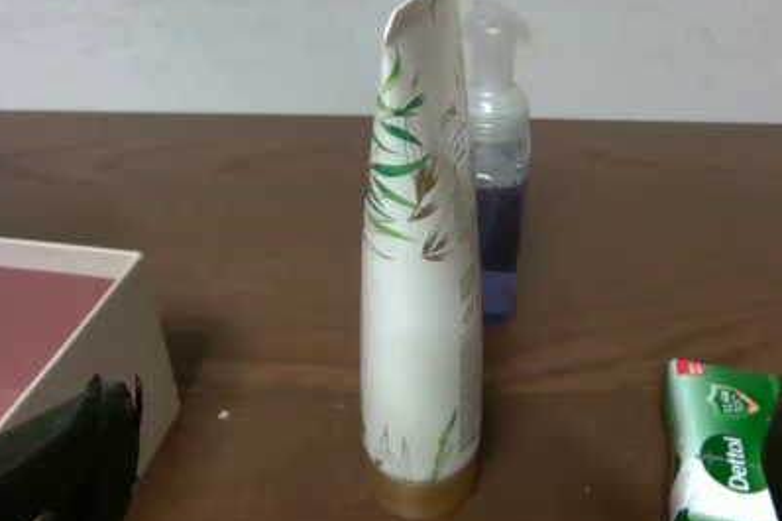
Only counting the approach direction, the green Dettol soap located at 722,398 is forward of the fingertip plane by 15.7 centimetres.
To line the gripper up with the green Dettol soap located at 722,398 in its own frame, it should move 12.4 centimetres to the right and 13.0 centimetres down.
